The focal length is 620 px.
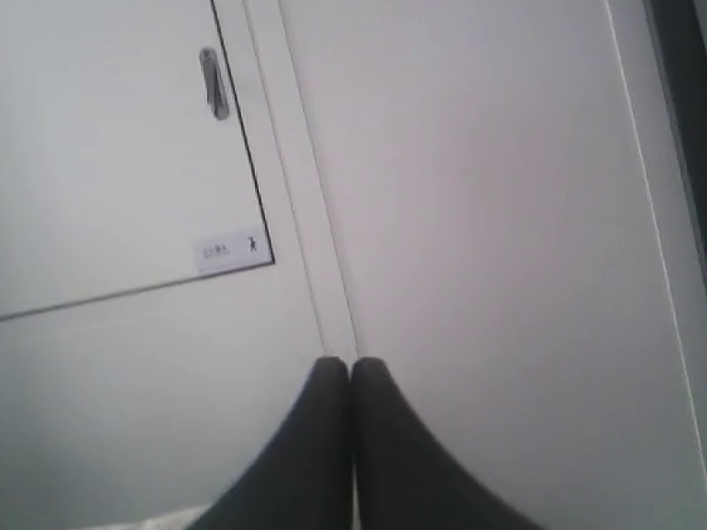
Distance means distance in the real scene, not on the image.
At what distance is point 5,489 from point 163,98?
0.701m

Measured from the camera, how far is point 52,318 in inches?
39.42

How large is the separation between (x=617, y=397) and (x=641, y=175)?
1.102 feet

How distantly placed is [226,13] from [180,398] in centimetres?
59.3

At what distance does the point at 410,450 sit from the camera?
0.279 feet

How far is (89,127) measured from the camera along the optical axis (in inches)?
37.78

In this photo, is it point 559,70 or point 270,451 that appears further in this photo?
point 559,70

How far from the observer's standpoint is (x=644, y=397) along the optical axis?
3.151 ft

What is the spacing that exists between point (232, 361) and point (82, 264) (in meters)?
0.289

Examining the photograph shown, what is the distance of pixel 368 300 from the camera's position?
96.5cm

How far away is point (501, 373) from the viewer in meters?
0.975

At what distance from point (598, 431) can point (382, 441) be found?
99.0 cm

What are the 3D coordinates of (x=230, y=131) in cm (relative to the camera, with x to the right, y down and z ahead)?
(-18.6, -20.2, 92.5)

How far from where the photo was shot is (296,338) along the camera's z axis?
0.948 meters

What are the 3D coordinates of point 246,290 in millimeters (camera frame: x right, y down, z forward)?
(-164, 39, 946)

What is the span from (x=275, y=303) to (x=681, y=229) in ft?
1.971

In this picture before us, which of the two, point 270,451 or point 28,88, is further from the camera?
point 28,88

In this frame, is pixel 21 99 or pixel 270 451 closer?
pixel 270 451

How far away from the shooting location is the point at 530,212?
930 mm

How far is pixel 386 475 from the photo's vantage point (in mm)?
80

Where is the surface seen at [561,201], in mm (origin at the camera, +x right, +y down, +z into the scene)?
(307, -94, 922)
